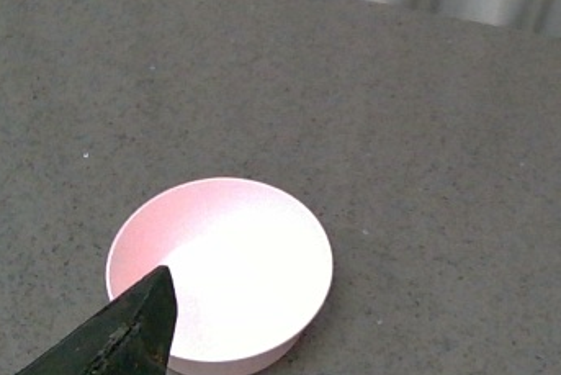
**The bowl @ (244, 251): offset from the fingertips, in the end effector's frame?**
Left: 94 mm, down: 202 mm and forward: 248 mm

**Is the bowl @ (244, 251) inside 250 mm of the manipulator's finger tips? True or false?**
False

